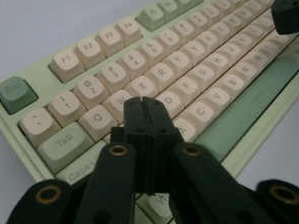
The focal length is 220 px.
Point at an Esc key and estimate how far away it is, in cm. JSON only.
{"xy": [14, 93], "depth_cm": 12.9}
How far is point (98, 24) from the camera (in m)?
0.23
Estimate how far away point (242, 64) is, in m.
0.16
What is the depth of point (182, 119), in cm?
13.5
